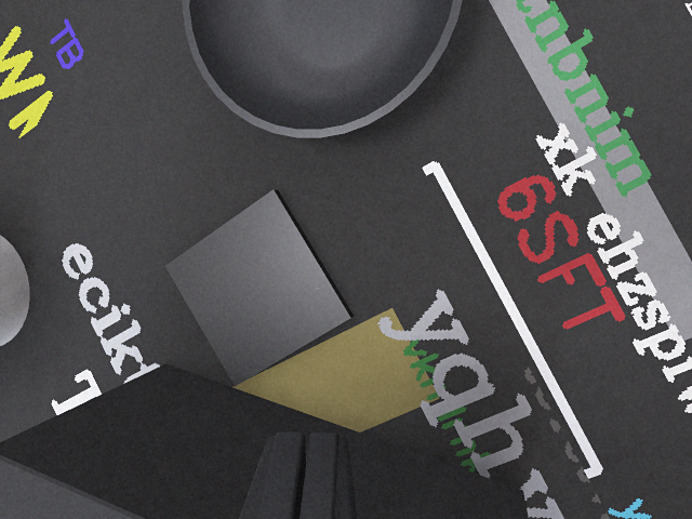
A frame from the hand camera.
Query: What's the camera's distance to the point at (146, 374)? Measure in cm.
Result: 22
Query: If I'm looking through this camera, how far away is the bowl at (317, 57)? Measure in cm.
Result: 20
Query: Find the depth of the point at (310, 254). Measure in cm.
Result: 20
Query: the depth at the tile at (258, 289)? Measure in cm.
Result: 21
